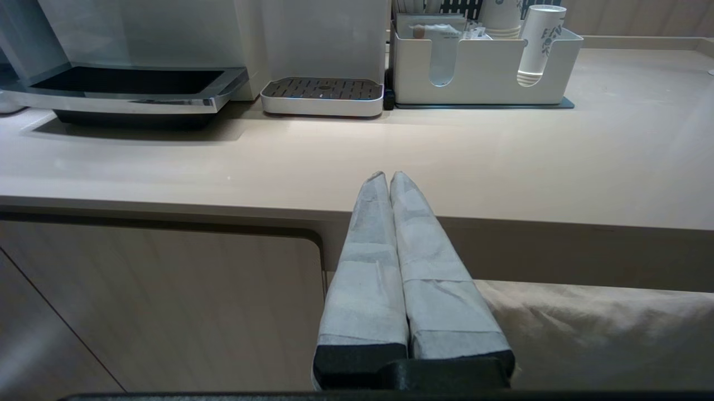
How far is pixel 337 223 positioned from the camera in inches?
15.28

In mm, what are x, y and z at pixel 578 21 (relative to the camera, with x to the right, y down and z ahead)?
(524, -437, 851)

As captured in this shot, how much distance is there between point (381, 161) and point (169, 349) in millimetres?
450

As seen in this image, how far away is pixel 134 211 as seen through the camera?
1.303 feet

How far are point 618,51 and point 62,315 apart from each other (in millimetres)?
1218

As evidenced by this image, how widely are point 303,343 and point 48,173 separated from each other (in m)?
0.388

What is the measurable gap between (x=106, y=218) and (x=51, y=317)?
0.271 metres

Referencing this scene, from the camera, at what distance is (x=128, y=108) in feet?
1.517

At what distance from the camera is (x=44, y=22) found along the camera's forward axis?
558mm

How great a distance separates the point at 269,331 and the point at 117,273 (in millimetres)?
209

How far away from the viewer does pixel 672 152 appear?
1.535 ft

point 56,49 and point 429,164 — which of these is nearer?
point 429,164

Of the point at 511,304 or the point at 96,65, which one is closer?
the point at 96,65

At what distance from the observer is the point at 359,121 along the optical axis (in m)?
0.537

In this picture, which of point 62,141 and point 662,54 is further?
point 662,54

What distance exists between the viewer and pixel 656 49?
852 mm

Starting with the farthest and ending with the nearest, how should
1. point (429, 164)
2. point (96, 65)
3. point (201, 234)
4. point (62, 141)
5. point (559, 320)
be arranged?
point (559, 320) → point (96, 65) → point (62, 141) → point (429, 164) → point (201, 234)

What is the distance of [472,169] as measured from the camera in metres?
0.433

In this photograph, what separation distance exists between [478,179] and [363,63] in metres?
0.286

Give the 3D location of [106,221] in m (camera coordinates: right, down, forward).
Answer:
(-0.283, 0.018, 0.407)

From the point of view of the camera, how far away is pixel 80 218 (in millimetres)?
412

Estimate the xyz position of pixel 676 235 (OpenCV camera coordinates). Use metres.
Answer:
(0.316, 0.029, 0.355)

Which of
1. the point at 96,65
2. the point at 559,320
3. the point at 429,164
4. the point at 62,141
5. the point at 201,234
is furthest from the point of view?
the point at 559,320
